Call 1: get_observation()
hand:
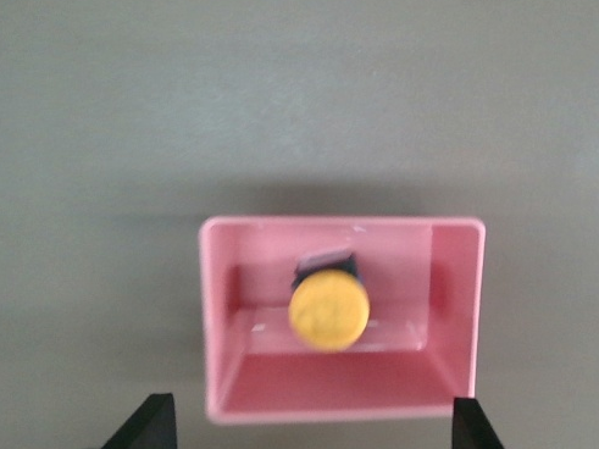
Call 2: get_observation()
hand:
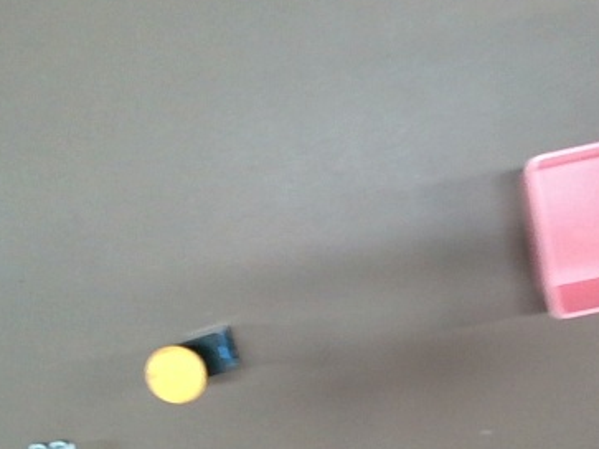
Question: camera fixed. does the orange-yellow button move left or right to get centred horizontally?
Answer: right

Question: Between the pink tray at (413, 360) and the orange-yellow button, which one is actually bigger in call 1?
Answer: the pink tray

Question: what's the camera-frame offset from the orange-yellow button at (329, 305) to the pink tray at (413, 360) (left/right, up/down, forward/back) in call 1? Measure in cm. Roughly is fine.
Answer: right by 5 centimeters; down by 5 centimeters; forward by 8 centimeters

